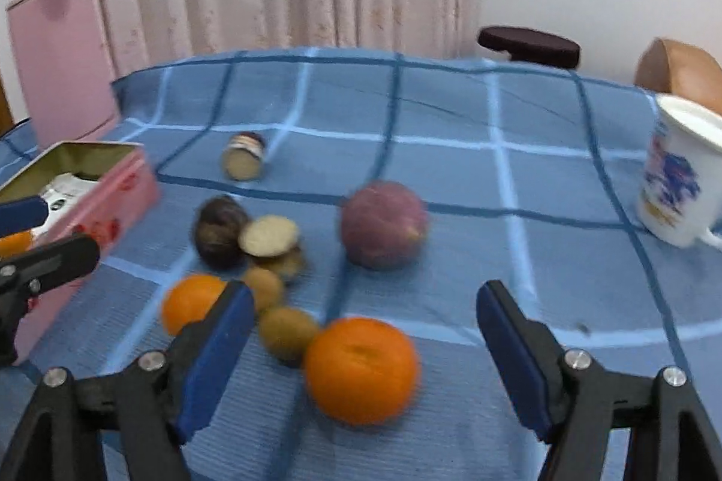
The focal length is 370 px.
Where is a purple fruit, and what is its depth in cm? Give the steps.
Position in the image: (382, 220)
Edges: (340, 225), (428, 225)
Size in the image = 428 - 340 = 88 px
Physical size ~ 4.8 cm
Depth = focal length * physical size / size in the image = 370 * 4.8 / 88 = 20.2 cm
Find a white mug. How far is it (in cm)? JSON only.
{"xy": [679, 169], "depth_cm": 18.9}
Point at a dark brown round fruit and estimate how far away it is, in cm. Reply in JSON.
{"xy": [219, 223], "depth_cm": 20.7}
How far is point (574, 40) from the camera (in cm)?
198.4
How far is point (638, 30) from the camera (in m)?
1.676
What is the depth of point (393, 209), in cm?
19.2
